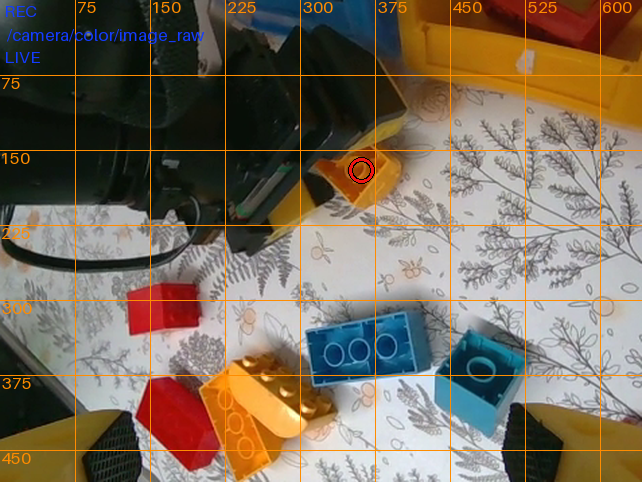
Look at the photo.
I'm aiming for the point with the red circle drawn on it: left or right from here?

right

